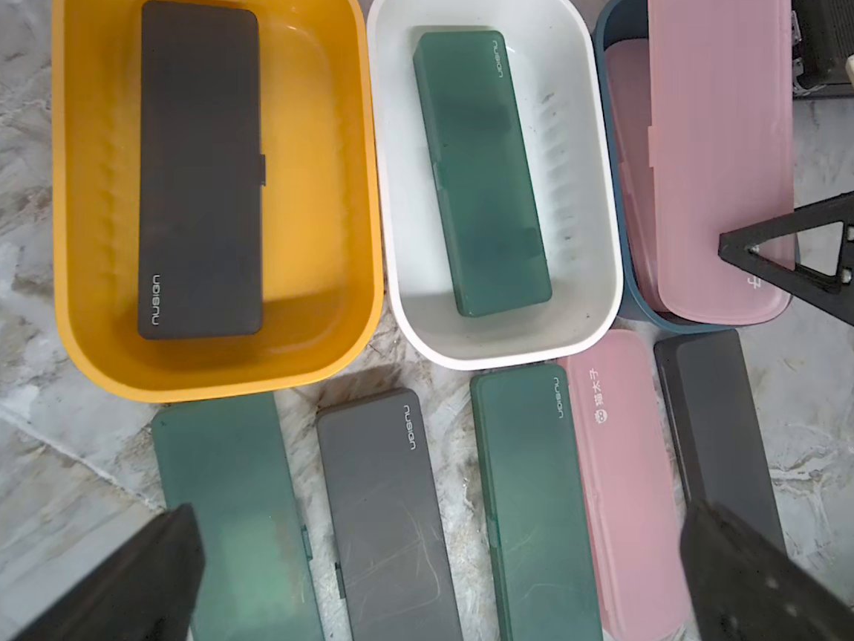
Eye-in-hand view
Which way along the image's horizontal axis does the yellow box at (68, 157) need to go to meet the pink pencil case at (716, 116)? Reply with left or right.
right
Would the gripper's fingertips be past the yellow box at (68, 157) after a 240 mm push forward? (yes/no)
yes
